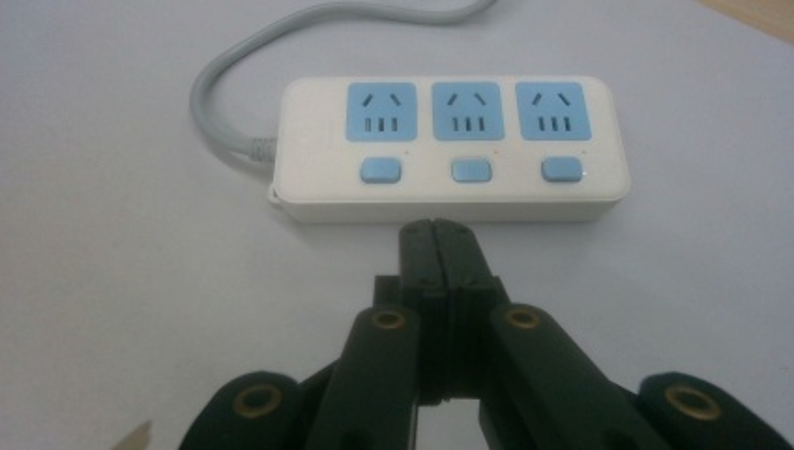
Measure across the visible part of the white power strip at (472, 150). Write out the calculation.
Real size ≈ 16.4 cm
Edges: (278, 150), (622, 150)
Size in pixels = 622 - 278 = 344 px
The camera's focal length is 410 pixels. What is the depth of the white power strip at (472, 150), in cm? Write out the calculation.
Distance = focal length × real size / size in pixels = 410 × 16.4 / 344 = 19.5 cm
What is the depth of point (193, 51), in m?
0.251
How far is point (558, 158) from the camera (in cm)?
18.9
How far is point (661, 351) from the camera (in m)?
0.191
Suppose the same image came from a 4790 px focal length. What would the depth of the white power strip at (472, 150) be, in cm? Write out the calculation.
Distance = focal length × real size / size in pixels = 4790 × 16.4 / 344 = 228.4 cm
